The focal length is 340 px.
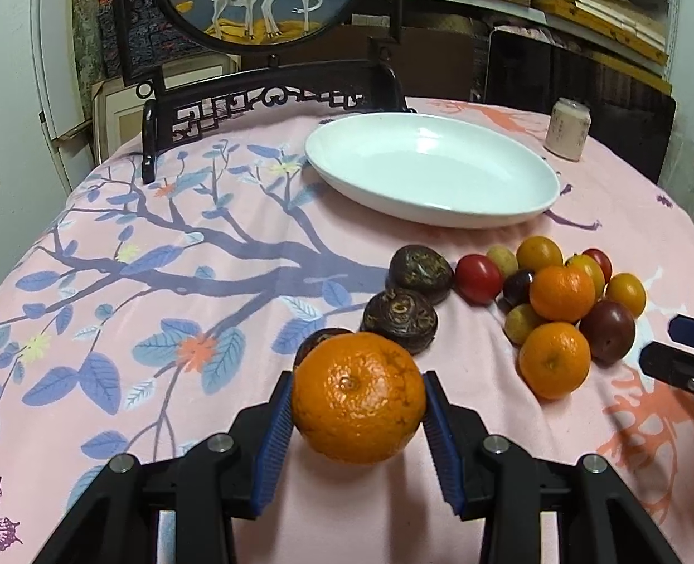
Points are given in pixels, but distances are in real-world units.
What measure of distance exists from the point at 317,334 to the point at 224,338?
0.059 meters

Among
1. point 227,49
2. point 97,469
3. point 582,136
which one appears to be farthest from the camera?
point 582,136

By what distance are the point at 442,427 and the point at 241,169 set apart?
0.338 meters

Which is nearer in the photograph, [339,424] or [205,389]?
[339,424]

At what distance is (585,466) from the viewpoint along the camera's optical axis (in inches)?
2.31

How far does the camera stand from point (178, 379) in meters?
0.167

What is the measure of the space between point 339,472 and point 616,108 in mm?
2221

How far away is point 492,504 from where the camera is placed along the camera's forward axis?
0.058 metres

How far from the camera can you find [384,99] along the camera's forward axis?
488mm

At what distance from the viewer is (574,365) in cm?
14.1

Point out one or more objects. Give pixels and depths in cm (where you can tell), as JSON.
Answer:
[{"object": "mandarin", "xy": [358, 397], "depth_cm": 9.5}, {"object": "small pale can", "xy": [569, 130], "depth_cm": 39.8}, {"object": "round tabletop", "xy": [78, 383], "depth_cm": 15.8}, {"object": "white oval dish", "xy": [469, 205]}]

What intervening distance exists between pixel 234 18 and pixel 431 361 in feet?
1.492

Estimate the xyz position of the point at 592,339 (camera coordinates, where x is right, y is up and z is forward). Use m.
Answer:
(0.148, -0.034, 0.167)

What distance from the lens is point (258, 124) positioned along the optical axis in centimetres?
46.0

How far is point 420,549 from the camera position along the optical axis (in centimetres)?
10.8

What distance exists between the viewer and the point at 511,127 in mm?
510

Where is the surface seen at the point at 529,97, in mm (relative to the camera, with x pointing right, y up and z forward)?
(648, 667, 972)

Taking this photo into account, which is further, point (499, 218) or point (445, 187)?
point (445, 187)
